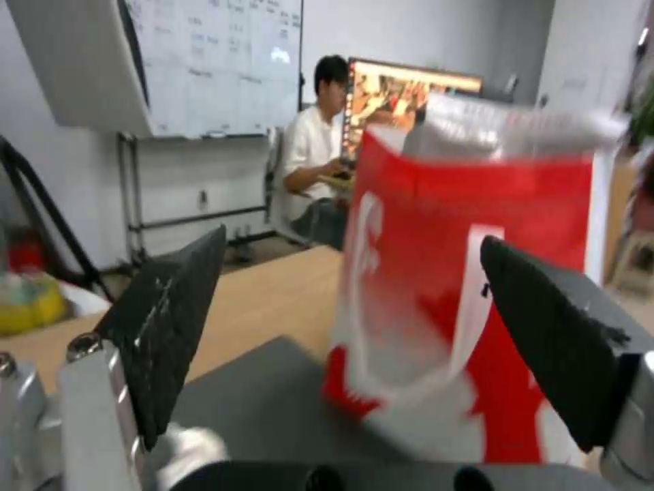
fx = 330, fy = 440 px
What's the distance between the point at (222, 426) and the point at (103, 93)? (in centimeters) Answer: 141.6 centimeters.
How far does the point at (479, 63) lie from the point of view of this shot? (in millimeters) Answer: 5267 millimeters.
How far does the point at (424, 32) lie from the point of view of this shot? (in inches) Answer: 178.1 inches.
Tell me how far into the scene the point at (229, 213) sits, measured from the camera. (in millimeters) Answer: 3295 millimeters.
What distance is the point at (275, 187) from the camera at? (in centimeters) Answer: 218.6 centimeters.
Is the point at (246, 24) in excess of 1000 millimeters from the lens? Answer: Yes.
